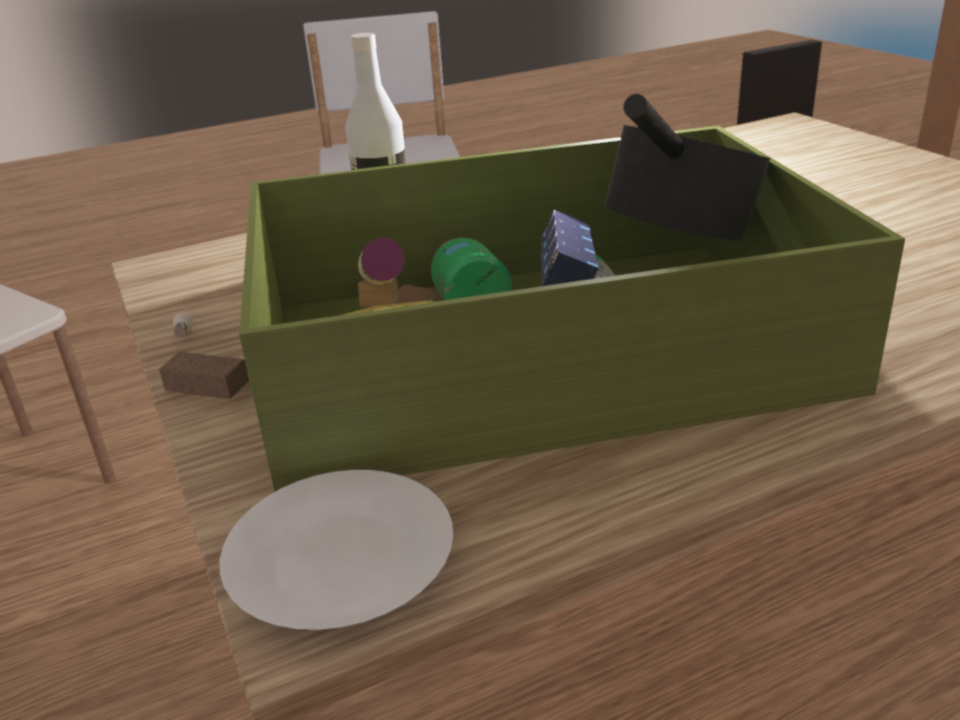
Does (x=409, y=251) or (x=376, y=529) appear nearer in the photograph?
(x=376, y=529)

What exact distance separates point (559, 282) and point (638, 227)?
0.342 meters

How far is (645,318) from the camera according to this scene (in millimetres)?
797

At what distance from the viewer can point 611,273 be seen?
3.368ft

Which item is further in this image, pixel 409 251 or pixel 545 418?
pixel 409 251

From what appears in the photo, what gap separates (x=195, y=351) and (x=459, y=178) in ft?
1.266

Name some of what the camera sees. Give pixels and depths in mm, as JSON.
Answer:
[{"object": "pot", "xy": [682, 178], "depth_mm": 950}, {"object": "plate", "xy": [336, 549], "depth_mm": 740}]

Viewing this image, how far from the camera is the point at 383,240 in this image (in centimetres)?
95.4

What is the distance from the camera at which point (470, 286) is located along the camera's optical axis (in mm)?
1012

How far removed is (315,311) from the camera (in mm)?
1131

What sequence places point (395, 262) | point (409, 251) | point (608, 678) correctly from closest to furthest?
point (395, 262) < point (409, 251) < point (608, 678)

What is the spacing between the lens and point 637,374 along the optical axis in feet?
2.708

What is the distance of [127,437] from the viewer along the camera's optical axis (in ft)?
7.695

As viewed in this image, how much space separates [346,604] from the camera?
0.685m

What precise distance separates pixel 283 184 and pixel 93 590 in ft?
3.918

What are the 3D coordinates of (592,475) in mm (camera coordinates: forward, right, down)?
(811, 103, 106)

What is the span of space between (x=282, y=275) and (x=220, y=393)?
8.59 inches

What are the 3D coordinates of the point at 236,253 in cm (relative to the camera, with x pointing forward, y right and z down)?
(132.2, -36.3, -15.9)
